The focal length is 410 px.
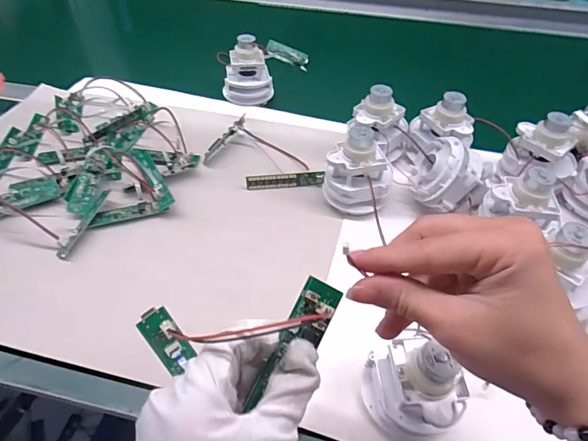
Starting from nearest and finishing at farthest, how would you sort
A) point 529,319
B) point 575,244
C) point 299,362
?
point 529,319 → point 299,362 → point 575,244

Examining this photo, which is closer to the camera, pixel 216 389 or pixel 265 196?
pixel 216 389

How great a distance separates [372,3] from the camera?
83.7 cm

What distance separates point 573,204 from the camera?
1.434 ft

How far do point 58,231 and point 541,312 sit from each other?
404mm

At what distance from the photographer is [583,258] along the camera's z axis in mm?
315

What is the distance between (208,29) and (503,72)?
735mm

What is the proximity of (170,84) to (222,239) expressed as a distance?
3.015 ft

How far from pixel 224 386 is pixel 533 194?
12.35 inches

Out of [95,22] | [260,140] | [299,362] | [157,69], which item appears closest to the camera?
[299,362]

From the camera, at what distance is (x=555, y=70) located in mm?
818

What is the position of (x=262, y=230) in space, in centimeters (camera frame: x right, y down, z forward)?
(-3.3, 1.1, 43.3)

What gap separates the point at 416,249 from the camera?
17.9 centimetres

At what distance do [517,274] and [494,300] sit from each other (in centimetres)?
1.4

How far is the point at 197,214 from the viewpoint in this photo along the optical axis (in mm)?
439

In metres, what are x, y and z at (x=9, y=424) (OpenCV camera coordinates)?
(-0.445, 0.320, 0.644)

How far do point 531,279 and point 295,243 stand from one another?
27.3cm

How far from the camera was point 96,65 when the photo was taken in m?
1.104

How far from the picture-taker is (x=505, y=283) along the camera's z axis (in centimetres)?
16.4

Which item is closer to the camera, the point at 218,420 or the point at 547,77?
the point at 218,420

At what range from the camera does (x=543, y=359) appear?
15.7cm

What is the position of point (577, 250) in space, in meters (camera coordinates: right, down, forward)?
(0.214, 0.022, 0.312)

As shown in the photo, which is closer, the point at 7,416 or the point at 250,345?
the point at 250,345
